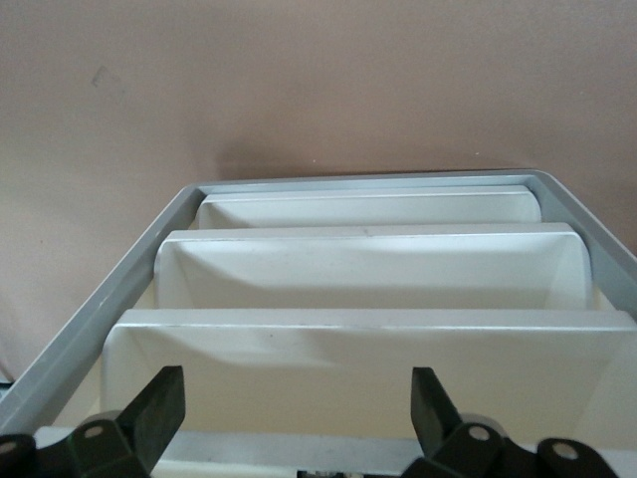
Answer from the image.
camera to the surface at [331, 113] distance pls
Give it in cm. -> From the viewpoint of this photo, the surface at [331, 113] is 28.6cm away.
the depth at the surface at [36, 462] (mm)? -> From where the picture was taken, the surface at [36, 462] is about 101mm away.
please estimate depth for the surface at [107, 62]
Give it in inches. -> Measured from the camera, the surface at [107, 62] is 11.3in away.
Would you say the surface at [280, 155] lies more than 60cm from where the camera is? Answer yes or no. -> no
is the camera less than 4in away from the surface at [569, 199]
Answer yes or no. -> no
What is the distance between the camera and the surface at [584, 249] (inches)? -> Measured from the camera, the surface at [584, 249] is 8.4in away.
